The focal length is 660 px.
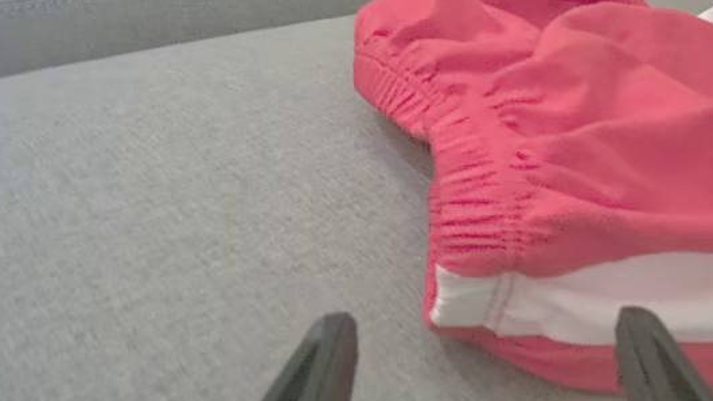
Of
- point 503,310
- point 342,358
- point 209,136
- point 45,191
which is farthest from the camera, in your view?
point 209,136

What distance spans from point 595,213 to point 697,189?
0.162 feet

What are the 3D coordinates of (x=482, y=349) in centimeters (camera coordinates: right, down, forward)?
(3.4, 4.1, 17.5)

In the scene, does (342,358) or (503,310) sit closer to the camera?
(342,358)

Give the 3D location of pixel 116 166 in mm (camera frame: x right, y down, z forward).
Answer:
(-79, -11, 242)

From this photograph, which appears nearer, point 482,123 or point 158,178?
point 482,123

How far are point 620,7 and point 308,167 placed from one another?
132 mm

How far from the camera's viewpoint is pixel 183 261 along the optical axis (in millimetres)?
199

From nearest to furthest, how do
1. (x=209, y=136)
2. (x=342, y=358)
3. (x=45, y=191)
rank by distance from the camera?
(x=342, y=358), (x=45, y=191), (x=209, y=136)

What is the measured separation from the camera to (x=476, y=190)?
15.2cm

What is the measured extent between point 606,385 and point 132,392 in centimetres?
11.7

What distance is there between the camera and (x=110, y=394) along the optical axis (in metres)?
0.161

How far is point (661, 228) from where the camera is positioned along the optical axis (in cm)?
14.9

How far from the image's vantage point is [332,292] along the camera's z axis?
0.625ft

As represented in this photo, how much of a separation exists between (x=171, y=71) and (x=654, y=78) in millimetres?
209

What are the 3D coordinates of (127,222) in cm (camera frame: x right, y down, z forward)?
(-6.8, 0.7, 21.4)

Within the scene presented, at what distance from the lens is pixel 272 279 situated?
7.66 inches

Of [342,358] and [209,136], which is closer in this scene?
[342,358]

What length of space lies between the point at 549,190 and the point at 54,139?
0.613ft

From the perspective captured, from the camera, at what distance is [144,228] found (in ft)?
0.695

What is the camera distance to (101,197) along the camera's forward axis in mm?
225

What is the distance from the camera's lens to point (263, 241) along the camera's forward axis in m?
0.208

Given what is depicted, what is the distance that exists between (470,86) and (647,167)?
0.066 m
